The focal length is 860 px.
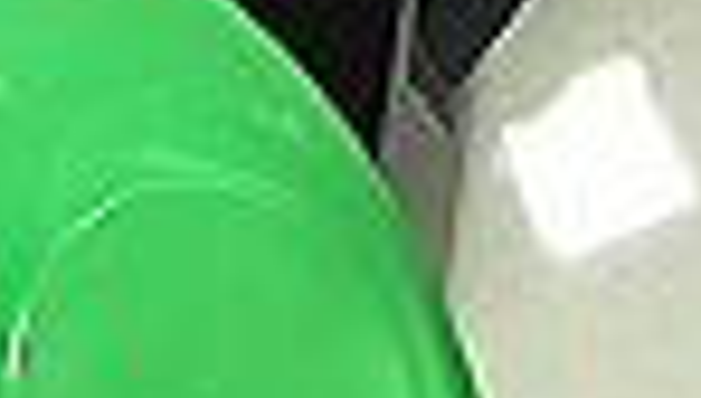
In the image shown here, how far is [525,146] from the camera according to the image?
773mm

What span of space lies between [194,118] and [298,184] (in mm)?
27

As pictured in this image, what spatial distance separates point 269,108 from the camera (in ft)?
0.49

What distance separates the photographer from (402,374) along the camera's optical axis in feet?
0.50

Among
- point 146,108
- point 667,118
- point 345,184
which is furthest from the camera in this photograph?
point 667,118

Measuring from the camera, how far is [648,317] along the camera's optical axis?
0.77 meters

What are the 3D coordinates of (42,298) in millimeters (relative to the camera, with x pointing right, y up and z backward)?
(-69, -22, -189)

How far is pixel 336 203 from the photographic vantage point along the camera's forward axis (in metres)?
0.15

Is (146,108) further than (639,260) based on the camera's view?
No

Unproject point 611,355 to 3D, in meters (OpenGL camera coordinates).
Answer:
(0.236, -0.143, -0.780)

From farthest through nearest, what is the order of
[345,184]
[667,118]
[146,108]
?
[667,118]
[146,108]
[345,184]

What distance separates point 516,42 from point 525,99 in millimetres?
51

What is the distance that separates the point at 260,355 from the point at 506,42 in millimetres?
637

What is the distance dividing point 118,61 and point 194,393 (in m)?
0.07

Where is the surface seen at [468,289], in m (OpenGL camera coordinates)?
(0.112, -0.086, -0.811)

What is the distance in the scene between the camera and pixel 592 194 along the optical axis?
2.505 ft

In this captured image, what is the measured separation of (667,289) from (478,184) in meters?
0.19

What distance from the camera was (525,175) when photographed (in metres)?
0.78

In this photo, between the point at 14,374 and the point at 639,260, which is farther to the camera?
the point at 639,260

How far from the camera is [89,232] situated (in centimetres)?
18.8

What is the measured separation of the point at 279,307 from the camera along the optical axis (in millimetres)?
170

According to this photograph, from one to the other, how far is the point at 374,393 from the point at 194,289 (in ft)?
0.14
